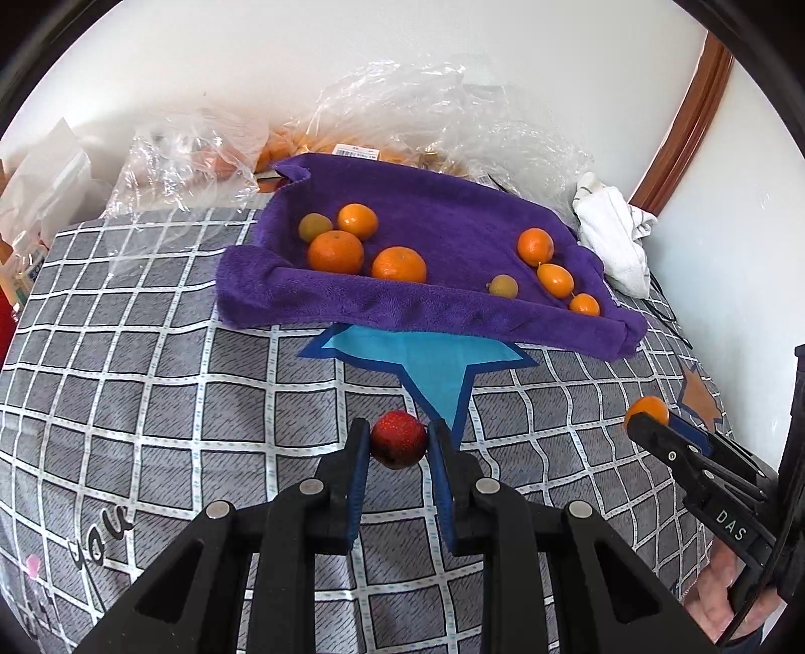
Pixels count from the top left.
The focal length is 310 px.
The orange at x=333, y=250 doesn't move, so does the white cloth at x=613, y=228 have to travel farther from the camera or closer to the camera to get to it? Answer: closer
To bring the white cloth at x=613, y=228 to the purple towel at x=465, y=228, should the robot move it toward the left or the right side of the image? Answer: left
For reaching the orange at x=333, y=250, does the red fruit at x=398, y=434 go up or down in the picture? Answer: up
